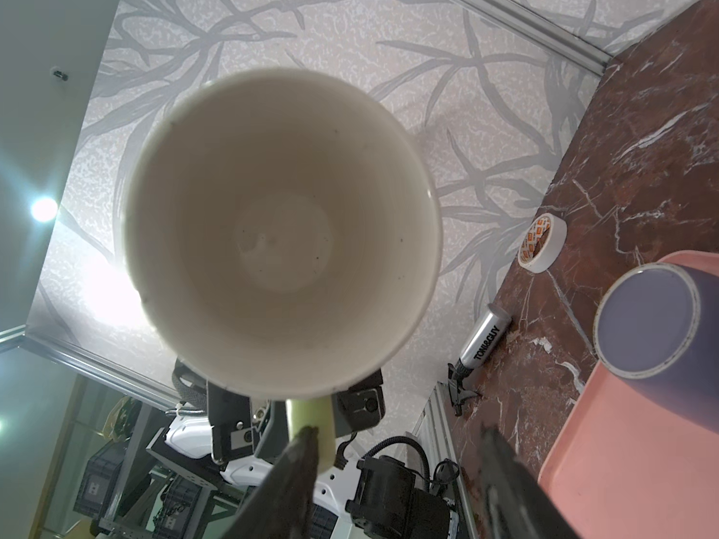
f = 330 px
If the arm on the image's left takes whichever of the two is further left, which does it take, the handle at pixel 310,417 or the purple upturned mug at pixel 654,324?
=> the handle
If a robot told to pick up whichever of the handle at pixel 310,417 or the purple upturned mug at pixel 654,324 is on the left grabbed the wrong one, which did it grab?
=> the purple upturned mug
Is the sign of range_to(the purple upturned mug at pixel 654,324) minus range_to(the handle at pixel 310,417) positive or negative?
=> positive
If the handle at pixel 310,417 were moved to exactly where the purple upturned mug at pixel 654,324 is, would it look smaller in the photo?
=> yes
